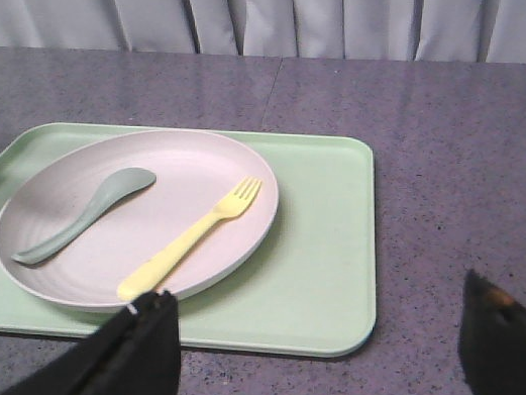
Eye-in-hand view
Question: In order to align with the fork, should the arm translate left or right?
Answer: Left

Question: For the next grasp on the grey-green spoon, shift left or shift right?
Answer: Left

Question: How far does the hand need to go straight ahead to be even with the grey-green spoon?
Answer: 0.33 m

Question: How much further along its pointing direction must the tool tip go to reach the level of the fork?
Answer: 0.23 m

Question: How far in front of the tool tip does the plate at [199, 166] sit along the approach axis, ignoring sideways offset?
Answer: 0.37 m

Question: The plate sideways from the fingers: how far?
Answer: 0.11 m left

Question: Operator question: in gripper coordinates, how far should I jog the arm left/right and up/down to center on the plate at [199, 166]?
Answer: 0.11 m left / 0.08 m down

